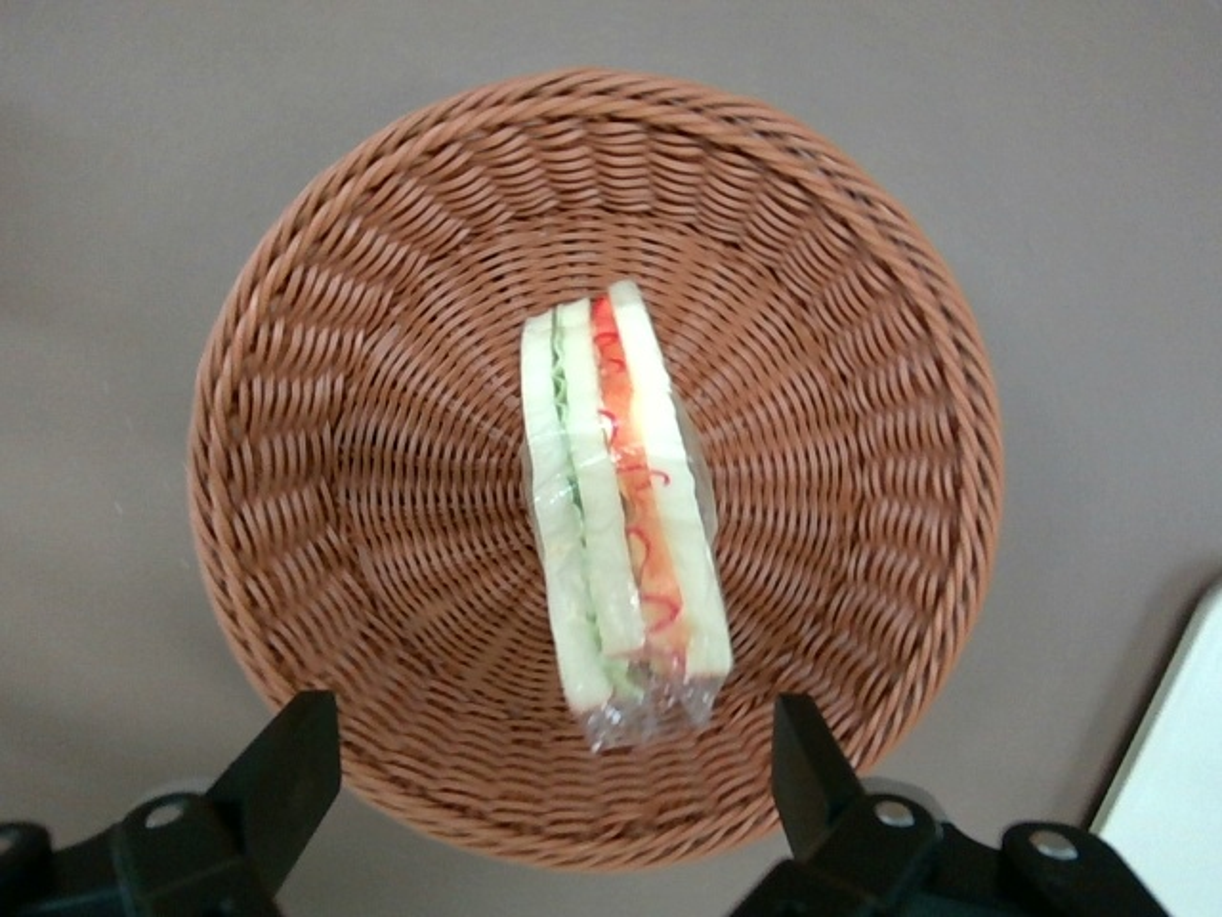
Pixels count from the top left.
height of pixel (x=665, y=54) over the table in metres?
0.000m

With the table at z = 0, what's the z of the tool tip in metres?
0.162m

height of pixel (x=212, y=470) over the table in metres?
0.056m

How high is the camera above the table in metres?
0.315m

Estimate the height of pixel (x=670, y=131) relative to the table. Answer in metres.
0.052m

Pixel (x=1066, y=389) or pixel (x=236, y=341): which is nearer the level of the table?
Pixel (x=1066, y=389)

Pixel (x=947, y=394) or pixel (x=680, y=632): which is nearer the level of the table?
Pixel (x=947, y=394)

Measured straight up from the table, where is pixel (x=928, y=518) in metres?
0.044m

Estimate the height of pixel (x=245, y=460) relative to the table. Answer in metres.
0.045m

